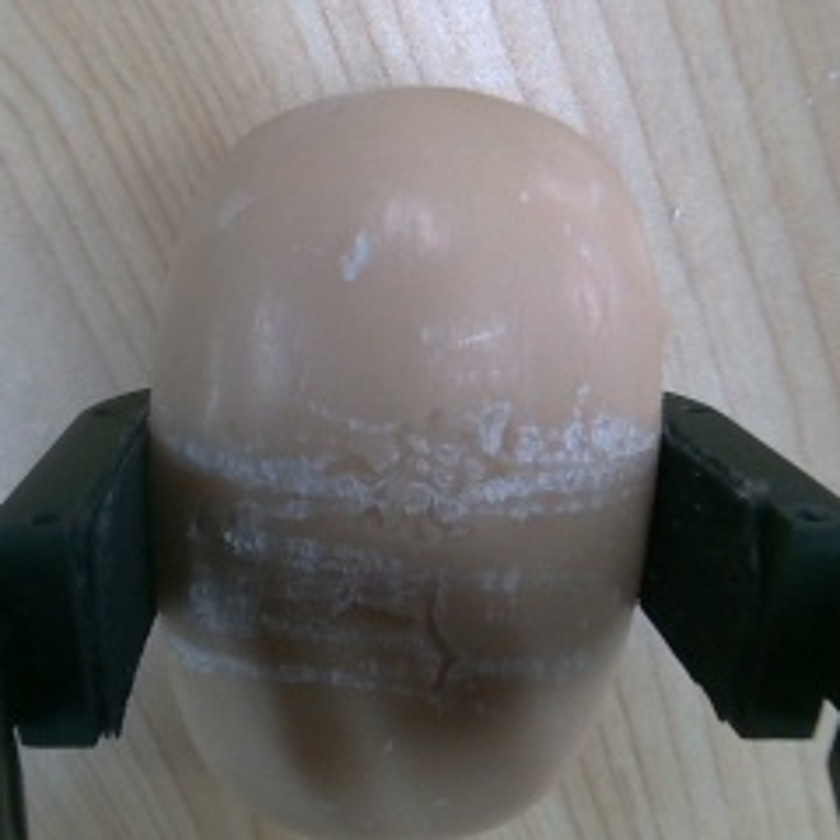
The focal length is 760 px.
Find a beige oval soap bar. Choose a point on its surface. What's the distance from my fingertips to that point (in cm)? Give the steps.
Where the fingertips would meet: pixel (408, 463), depth ~ 11.2 cm
Beige oval soap bar: pixel (404, 425), depth ~ 7.2 cm
Ahead = object depth - fingertip depth = 7.2 - 11.2 = -4.0 cm
Right of the fingertips ~ -0.4 cm
Down from the fingertips ~ -0.6 cm
Distance = sqrt(ahead**2 + right**2 + down**2) = sqrt((-4.0)**2 + (-0.4)**2 + (-0.6)**2) = 4.1 cm
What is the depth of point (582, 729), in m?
0.09
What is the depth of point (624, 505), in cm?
8.2
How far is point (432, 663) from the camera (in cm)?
8.0
